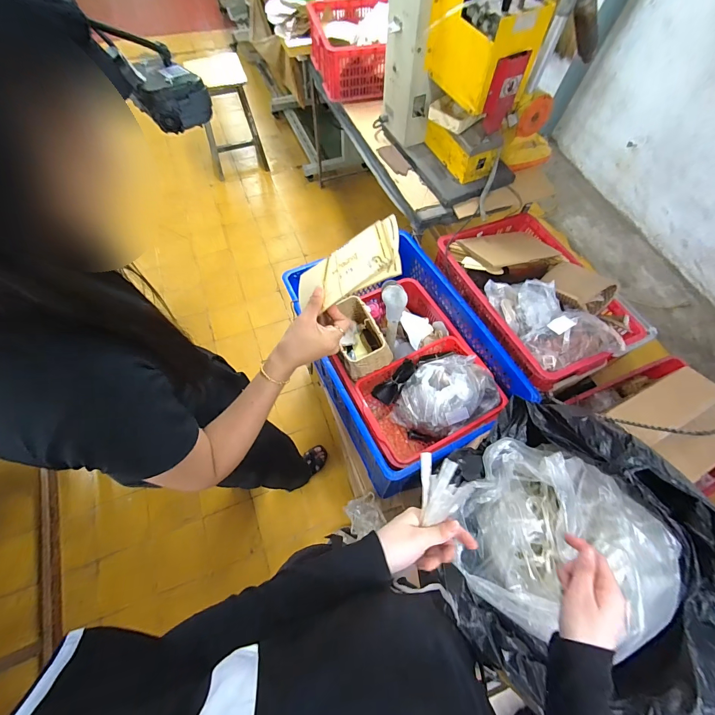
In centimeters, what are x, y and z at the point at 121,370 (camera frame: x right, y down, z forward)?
(-24.7, 1.3, 35.8)

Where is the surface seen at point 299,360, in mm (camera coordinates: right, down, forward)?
(-81, 4, 484)

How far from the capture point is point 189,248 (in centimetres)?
191.7

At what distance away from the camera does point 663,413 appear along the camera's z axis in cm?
103.0

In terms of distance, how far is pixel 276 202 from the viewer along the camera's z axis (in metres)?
2.13

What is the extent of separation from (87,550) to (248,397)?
1.31 metres

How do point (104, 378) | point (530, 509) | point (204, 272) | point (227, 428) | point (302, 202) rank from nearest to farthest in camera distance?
point (104, 378) < point (227, 428) < point (530, 509) < point (204, 272) < point (302, 202)

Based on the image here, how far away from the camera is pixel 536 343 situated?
100.4 centimetres

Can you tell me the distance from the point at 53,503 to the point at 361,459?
111.2 cm

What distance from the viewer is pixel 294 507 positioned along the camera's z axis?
1389 mm

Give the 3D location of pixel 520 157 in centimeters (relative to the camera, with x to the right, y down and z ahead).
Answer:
(56.3, -69.3, 118.2)

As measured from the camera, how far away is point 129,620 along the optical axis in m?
1.20

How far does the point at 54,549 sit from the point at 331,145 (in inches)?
91.24

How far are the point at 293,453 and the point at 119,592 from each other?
0.83 meters

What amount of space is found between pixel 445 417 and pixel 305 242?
1379mm

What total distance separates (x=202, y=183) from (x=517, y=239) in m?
1.89

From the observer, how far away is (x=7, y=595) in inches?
47.15

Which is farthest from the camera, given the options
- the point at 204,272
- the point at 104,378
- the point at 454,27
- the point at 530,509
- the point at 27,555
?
the point at 204,272

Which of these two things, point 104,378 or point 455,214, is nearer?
point 104,378

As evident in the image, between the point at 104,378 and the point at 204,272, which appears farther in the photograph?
the point at 204,272

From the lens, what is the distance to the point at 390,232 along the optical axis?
0.44 m

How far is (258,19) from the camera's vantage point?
1.78m

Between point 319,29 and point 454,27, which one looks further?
point 319,29
